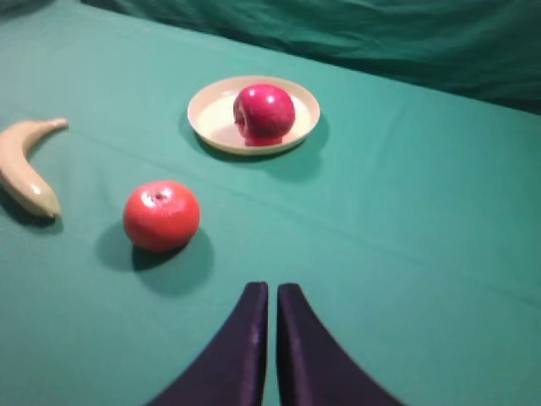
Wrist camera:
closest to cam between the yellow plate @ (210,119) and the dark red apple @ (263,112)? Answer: Should be the dark red apple.
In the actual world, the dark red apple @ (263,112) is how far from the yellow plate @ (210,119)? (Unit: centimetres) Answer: It's about 9.8 cm.
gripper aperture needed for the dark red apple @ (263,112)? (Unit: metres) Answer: Maybe 0.072 m.
